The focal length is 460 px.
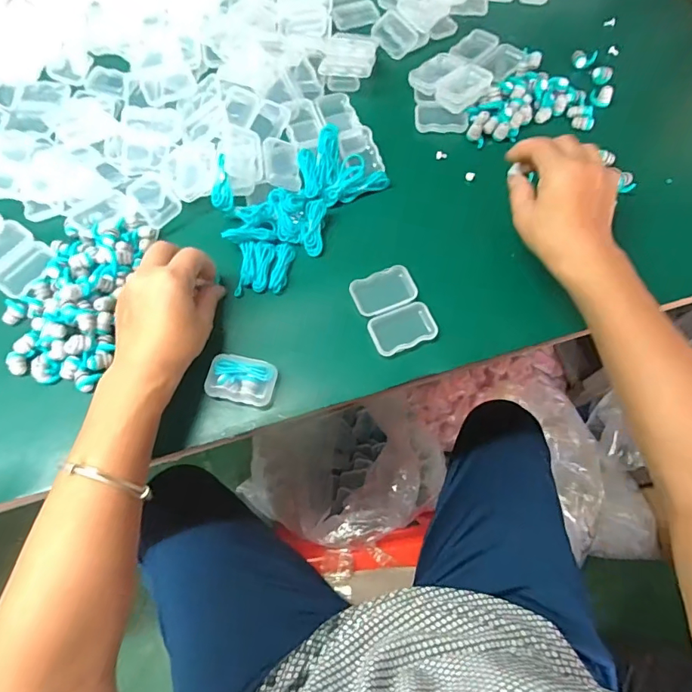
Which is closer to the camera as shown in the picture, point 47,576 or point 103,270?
point 47,576

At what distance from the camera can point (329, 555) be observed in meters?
0.57

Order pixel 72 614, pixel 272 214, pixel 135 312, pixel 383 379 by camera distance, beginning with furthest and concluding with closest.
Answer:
1. pixel 272 214
2. pixel 383 379
3. pixel 135 312
4. pixel 72 614

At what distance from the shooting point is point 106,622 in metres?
0.27

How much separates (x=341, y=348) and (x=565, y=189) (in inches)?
8.58

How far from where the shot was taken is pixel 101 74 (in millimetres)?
531

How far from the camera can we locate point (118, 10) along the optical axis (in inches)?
21.61

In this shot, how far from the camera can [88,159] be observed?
46.7cm

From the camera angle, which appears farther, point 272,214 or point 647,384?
point 272,214

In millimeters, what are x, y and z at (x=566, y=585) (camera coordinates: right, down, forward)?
(228, 247, 476)

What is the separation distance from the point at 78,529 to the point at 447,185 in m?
0.43

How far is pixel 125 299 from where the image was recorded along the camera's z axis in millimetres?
355

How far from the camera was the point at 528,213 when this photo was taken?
379 millimetres

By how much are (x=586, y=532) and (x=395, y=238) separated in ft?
2.37

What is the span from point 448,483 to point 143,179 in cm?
49.5

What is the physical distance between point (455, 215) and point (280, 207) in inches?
6.85

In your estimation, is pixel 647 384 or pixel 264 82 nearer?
pixel 647 384

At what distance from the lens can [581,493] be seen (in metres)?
0.83

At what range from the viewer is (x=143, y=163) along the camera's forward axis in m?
0.46

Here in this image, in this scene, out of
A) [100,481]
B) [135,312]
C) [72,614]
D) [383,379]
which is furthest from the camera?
[383,379]

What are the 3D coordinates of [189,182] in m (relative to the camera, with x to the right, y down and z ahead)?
(-0.150, -0.156, 0.441)

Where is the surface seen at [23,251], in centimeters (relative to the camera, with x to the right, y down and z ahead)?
(-30.6, -8.9, 43.7)

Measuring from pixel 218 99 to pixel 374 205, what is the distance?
0.19 m
